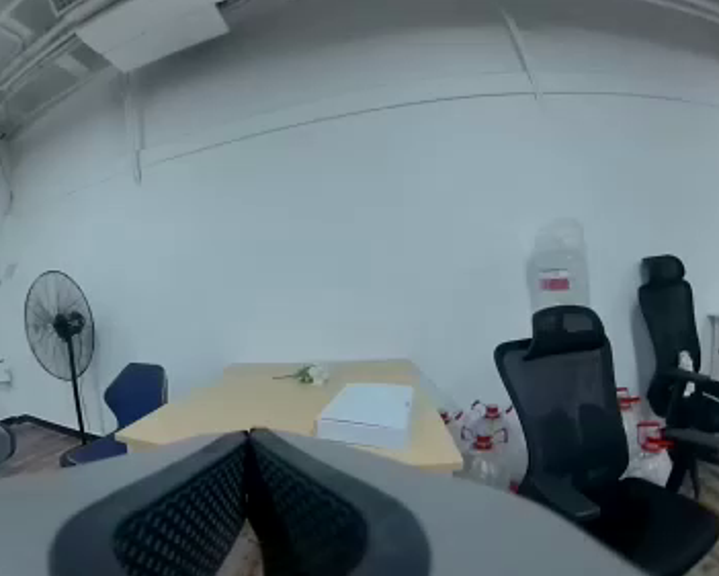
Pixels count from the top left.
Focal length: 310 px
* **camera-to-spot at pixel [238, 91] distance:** 1.69 meters.
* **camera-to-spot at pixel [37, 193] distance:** 1.67 meters.
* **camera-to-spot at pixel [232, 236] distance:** 1.67 meters.
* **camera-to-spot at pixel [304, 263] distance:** 1.67 meters.
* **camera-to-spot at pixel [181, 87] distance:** 1.69 meters.
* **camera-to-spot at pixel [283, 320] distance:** 1.67 meters.
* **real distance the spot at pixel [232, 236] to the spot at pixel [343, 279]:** 0.68 meters.
